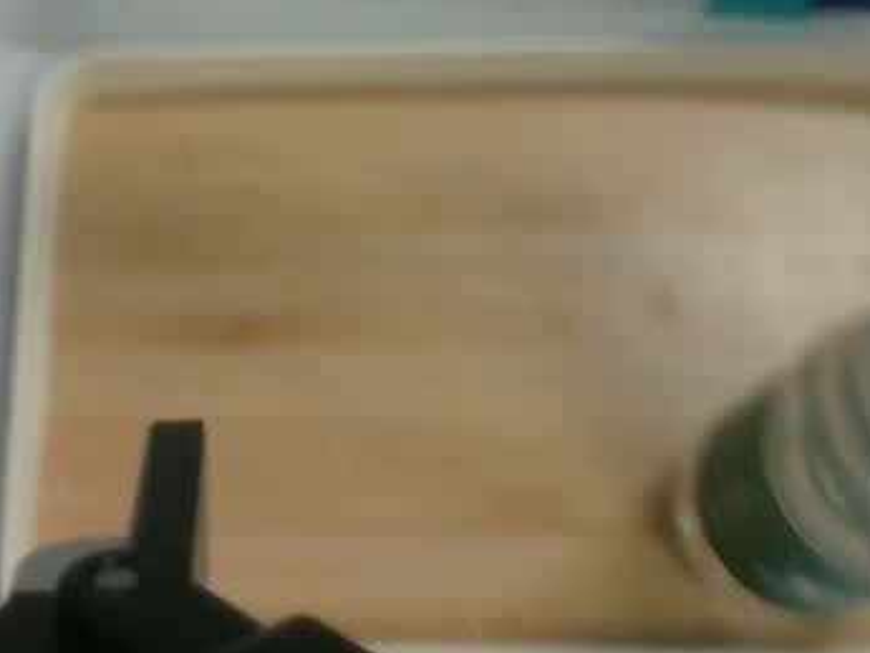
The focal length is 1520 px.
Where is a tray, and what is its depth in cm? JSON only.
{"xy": [432, 321], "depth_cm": 48.3}
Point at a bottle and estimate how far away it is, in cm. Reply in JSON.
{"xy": [848, 460], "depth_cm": 35.1}
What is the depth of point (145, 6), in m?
0.528
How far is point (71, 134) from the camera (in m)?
0.511
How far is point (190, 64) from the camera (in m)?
0.514
